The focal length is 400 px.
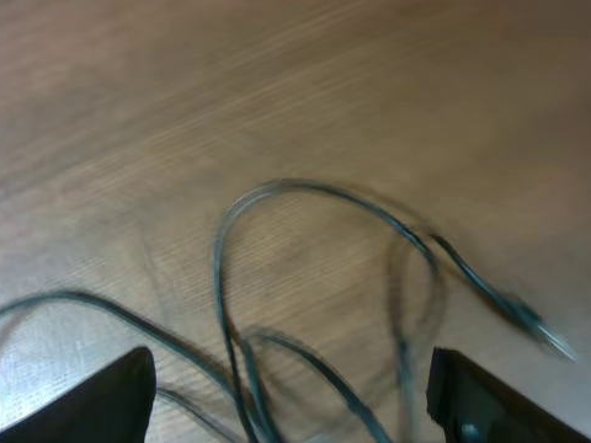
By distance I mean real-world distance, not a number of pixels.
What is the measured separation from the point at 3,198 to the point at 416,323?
0.746 ft

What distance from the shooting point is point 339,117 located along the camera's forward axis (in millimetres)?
210

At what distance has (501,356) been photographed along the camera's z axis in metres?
0.18

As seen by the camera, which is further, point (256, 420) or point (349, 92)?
point (349, 92)

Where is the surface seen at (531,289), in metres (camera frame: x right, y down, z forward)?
(0.109, 0.032, 0.183)

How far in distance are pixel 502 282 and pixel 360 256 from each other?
0.220 feet

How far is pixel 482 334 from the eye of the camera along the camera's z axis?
181 millimetres

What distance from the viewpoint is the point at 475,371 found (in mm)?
78

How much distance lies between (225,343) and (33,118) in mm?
169

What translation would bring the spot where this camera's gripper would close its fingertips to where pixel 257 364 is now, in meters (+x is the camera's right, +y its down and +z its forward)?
(-0.018, 0.033, 0.092)

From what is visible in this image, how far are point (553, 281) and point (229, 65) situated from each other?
0.20 meters

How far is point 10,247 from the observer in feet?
0.69

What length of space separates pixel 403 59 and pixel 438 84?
0.02m

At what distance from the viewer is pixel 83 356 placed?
0.20m

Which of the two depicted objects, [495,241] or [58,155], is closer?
[495,241]

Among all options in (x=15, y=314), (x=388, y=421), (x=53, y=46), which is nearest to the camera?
(x=388, y=421)

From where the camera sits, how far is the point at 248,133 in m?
0.21

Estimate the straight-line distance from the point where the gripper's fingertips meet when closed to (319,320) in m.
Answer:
0.10

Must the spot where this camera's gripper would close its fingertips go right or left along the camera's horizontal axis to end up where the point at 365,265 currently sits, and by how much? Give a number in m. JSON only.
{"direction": "right", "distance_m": 0.033}

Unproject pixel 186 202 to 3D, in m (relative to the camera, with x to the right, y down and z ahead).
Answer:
(-0.056, -0.010, 0.208)

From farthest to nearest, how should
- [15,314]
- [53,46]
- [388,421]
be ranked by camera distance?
1. [53,46]
2. [15,314]
3. [388,421]

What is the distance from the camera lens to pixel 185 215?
206 mm

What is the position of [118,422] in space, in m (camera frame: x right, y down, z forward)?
(-0.034, 0.039, 0.077)

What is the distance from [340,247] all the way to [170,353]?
0.317 feet

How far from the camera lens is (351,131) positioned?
20.8cm

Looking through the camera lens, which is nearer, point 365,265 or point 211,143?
point 365,265

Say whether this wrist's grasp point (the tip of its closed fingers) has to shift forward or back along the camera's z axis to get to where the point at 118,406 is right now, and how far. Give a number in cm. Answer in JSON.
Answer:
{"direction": "back", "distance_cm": 1.9}
